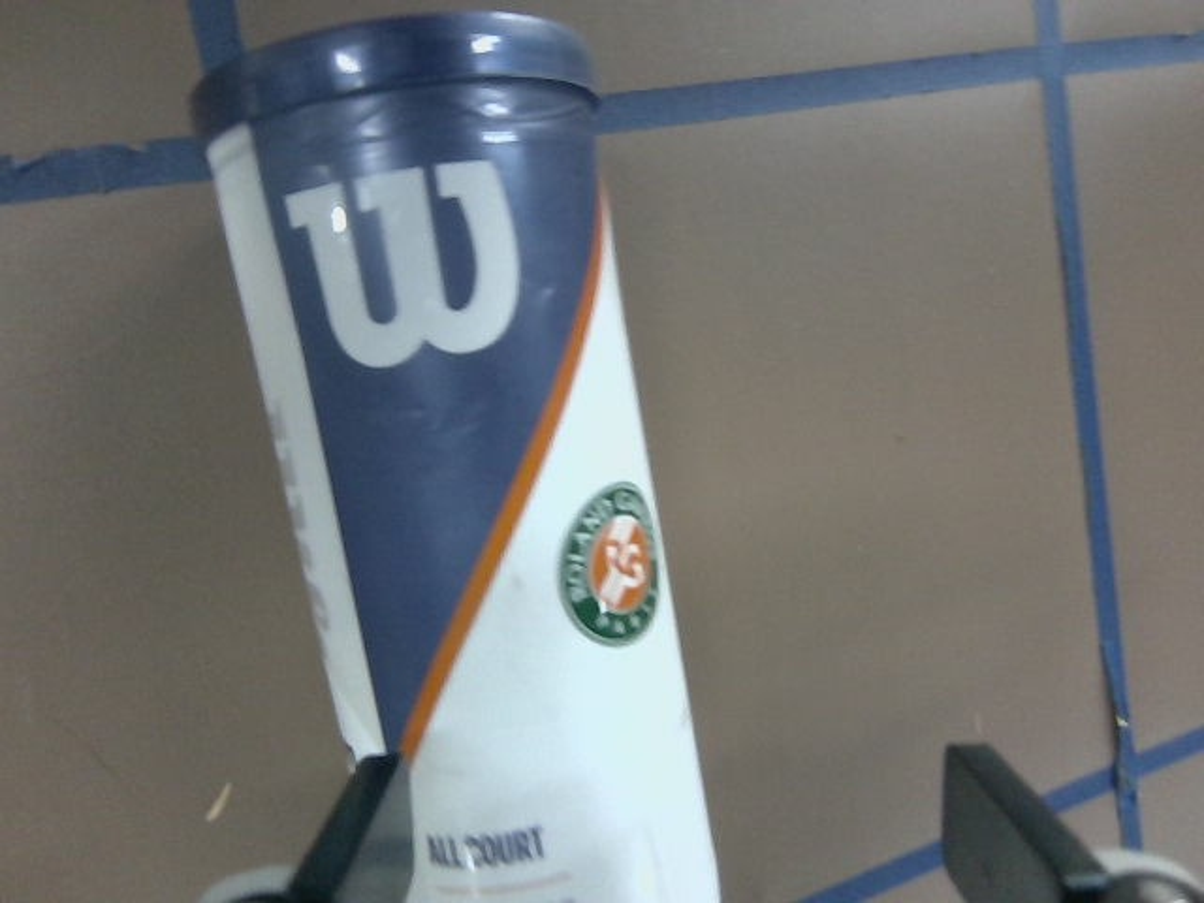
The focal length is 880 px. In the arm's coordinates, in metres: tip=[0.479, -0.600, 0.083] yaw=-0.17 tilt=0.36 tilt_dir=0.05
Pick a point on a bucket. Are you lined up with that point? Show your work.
Bucket: pixel (473, 529)
Spot straight below the gripper: (642, 742)
Offset right in the image ≈ -0.033 m
Offset up in the image ≈ 0.045 m
Image right, in the arm's axes = (cos(yaw), sin(yaw)) = (cos(-0.17), sin(-0.17)) = (0.986, -0.169)
Image up, in the arm's axes = (-sin(yaw), cos(yaw)) = (0.169, 0.986)
Move = offset right · image right + offset up · image up = -0.033 · (0.986, -0.169) + 0.045 · (0.169, 0.986) = (-0.025, 0.050) m
Target = tip + move = (0.479, -0.600) + (-0.025, 0.050) = (0.454, -0.550) m
Distance to move = √((-0.025)² + 0.050²) = 0.056 m
Lined up (within 0.02 m)? 0.056 ≥ 0.02, so no
